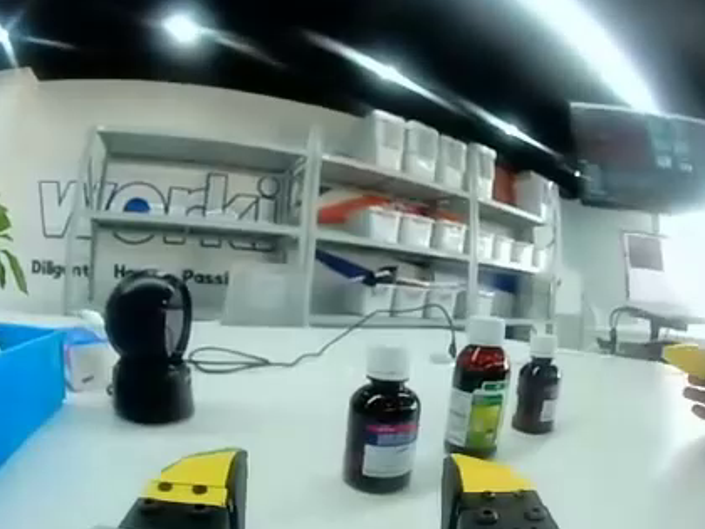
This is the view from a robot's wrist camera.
Could you check which is nearer to the camera, point (546, 316) or point (145, 242)?
=> point (145, 242)
Along the viewing direction, how far away is point (91, 358) in feet? Round it. Number only.
=> 1
Need depth of point (136, 246) from the camera. Give it in feet. Round it. Number only.
=> 7
